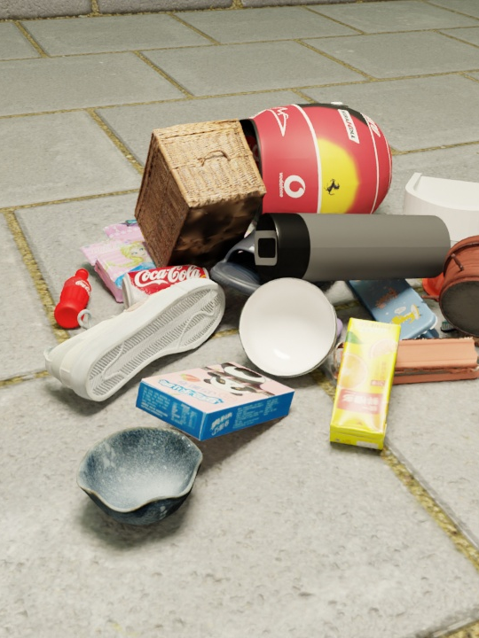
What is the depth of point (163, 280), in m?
1.01
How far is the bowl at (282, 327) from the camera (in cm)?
94.5
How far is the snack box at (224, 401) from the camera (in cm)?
83.5
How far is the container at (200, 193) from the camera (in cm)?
104.4
